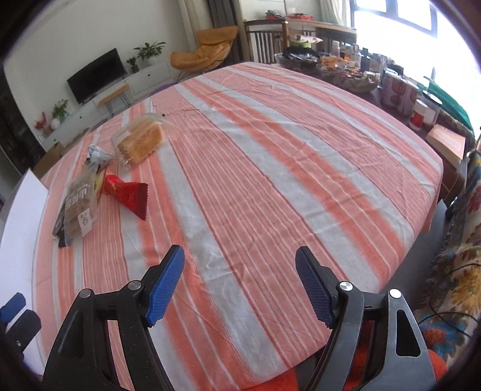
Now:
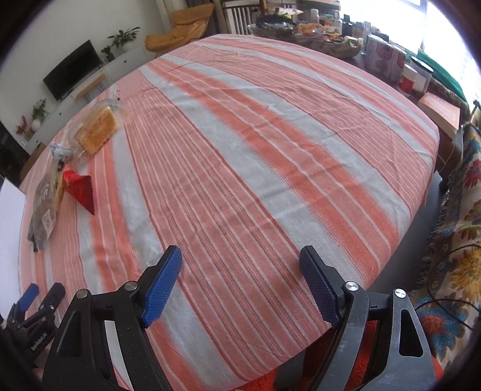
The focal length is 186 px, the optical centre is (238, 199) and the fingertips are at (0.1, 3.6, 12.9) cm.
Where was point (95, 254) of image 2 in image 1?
[145, 256]
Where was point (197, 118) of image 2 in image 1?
[245, 145]
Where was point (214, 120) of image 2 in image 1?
[261, 149]
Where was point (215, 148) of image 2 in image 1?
[265, 175]
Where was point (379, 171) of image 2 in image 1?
[390, 200]
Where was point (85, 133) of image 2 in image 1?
[133, 142]
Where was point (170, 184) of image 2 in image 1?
[227, 201]
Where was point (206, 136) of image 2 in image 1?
[256, 163]
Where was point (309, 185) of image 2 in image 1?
[340, 209]
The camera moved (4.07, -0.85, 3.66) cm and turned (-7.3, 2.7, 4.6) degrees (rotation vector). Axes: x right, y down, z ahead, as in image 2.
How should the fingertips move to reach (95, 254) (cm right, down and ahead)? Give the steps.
Match in image 1: (145, 256)
Lens distortion: too large to triangulate
Depth ≈ 14.2 cm
Right of the camera ≈ -14.5 cm
Down from the camera ≈ 5.6 cm
From the fingertips = (right, down, depth) - fingertips = (-14.5, 5.6, 14.2) - (0.1, 3.6, 12.9) = (-14.6, 2.0, 1.3) cm
Would the fingertips close on that exact spot? no
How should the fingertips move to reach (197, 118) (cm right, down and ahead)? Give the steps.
Match in image 1: (245, 145)
Lens distortion: too large to triangulate
Depth ≈ 20.6 cm
Right of the camera ≈ -4.9 cm
Down from the camera ≈ -9.8 cm
From the fingertips = (right, down, depth) - fingertips = (-4.9, -9.8, 20.6) - (0.1, 3.6, 12.9) = (-5.0, -13.4, 7.7) cm
Would the fingertips close on that exact spot? no
